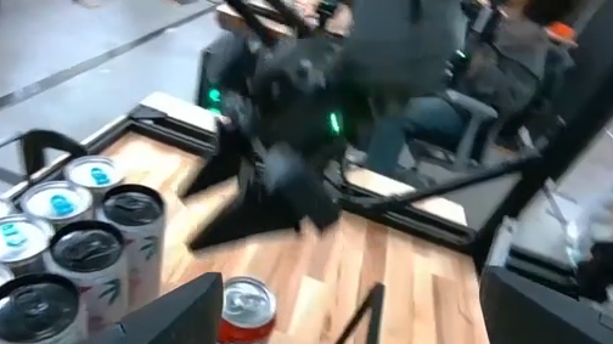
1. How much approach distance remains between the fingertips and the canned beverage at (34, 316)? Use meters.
0.115 meters
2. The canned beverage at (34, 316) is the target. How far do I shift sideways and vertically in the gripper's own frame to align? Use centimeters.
18.3 centimeters to the left, 8.6 centimeters down
